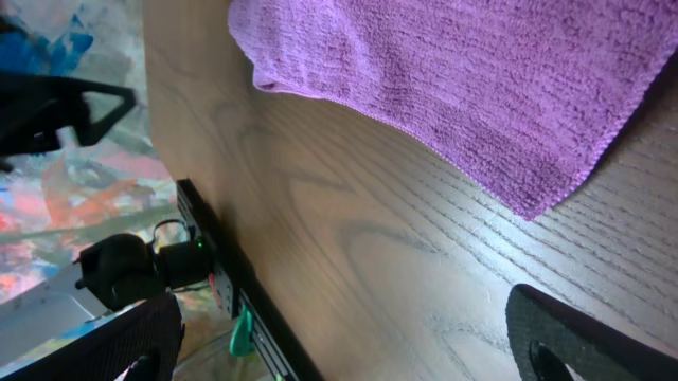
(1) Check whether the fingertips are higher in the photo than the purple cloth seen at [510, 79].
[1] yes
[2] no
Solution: [2]
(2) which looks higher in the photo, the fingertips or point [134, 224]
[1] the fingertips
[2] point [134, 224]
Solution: [2]
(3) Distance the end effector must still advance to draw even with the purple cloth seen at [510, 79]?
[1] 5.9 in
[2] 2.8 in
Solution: [2]
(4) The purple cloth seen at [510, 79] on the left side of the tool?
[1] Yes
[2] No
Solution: [2]
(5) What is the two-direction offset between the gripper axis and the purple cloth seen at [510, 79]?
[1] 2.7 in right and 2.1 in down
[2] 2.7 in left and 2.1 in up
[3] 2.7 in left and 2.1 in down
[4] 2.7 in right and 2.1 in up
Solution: [4]
